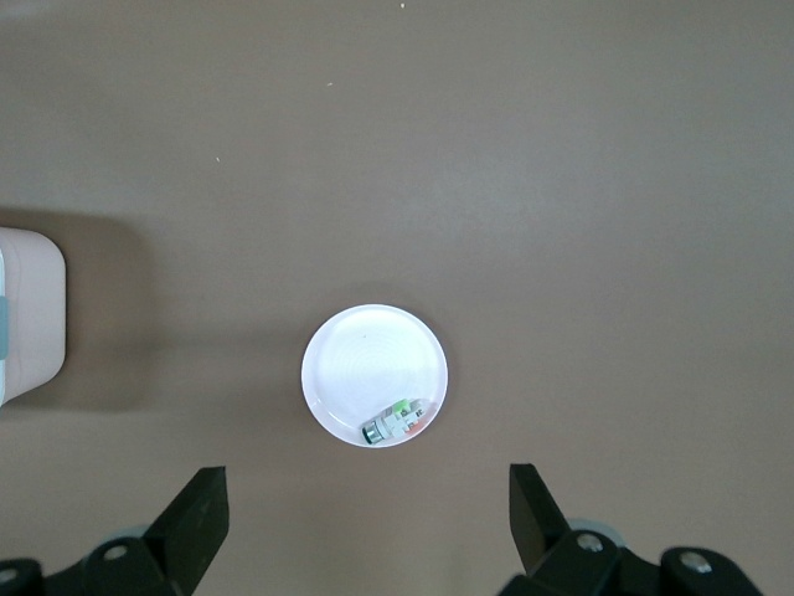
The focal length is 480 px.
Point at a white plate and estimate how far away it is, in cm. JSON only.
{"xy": [374, 356], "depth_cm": 61.5}
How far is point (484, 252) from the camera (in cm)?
60.4
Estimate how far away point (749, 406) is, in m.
0.621
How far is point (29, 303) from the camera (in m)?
0.521
